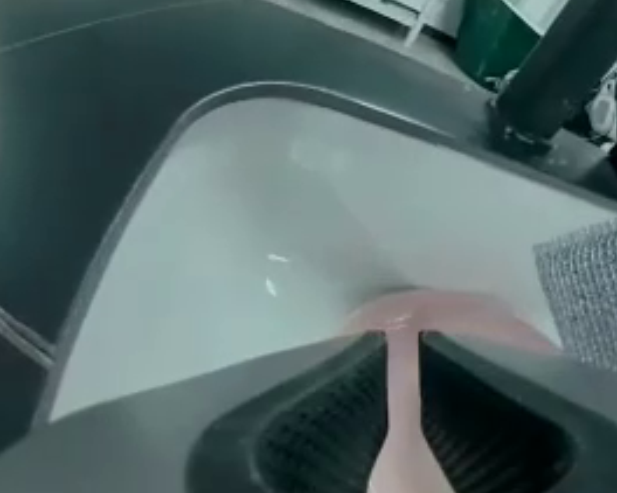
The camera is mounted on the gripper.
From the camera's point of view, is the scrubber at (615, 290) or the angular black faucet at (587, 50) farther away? The angular black faucet
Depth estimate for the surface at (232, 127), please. 17.3 centimeters
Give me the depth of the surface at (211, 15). 19.5 centimeters
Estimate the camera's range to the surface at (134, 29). 16.7 centimeters
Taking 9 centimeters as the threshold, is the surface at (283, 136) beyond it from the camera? Yes
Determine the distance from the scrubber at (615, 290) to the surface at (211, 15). 26.4 centimeters
